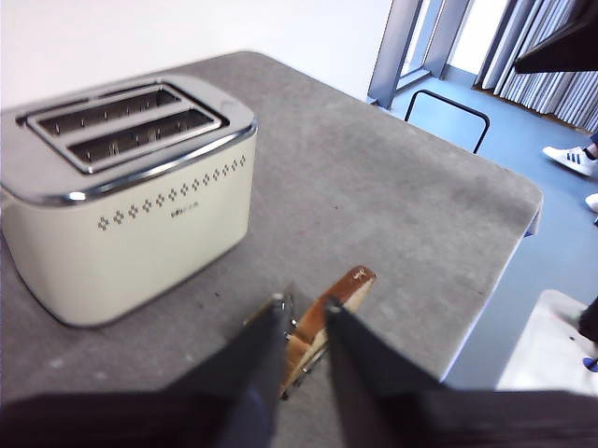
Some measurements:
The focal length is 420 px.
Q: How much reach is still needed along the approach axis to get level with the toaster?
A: 0.231 metres
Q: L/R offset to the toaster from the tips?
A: Left 0.148 metres
